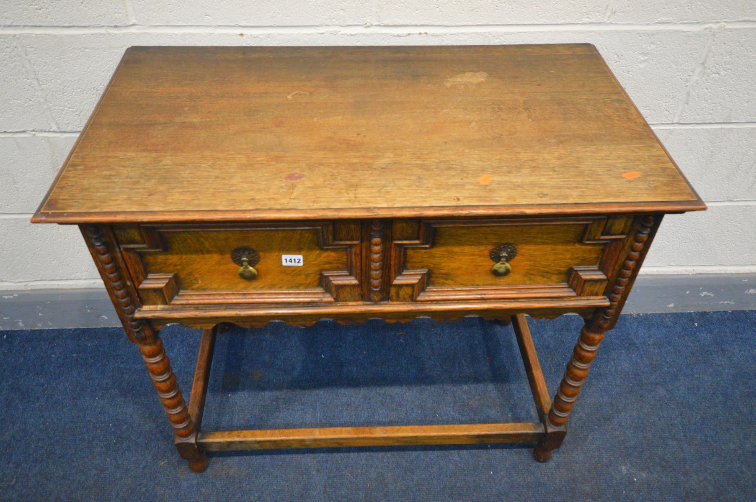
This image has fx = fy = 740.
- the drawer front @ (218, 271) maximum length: 34.9 centimetres
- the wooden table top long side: 86.7 centimetres
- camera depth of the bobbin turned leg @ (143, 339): 119.6 centimetres
